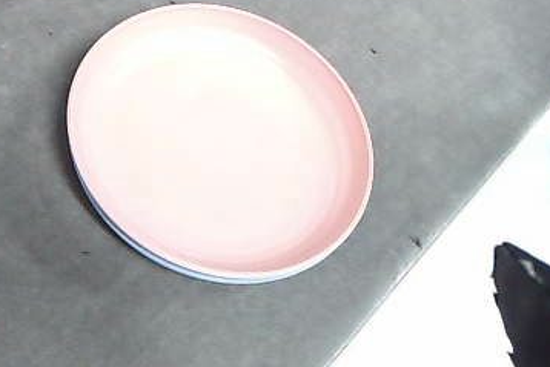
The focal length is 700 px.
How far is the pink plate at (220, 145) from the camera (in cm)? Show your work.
Physical span ≈ 20.2 cm
Edge pixels: (69, 142), (371, 142)
Span in the image = 371 - 69 = 302 px
Depth = focal length · physical span / span in the image = 700 · 20.2 / 302 = 46.8 cm
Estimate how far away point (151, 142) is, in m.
0.455
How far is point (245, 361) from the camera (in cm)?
40.3
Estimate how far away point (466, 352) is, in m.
0.446
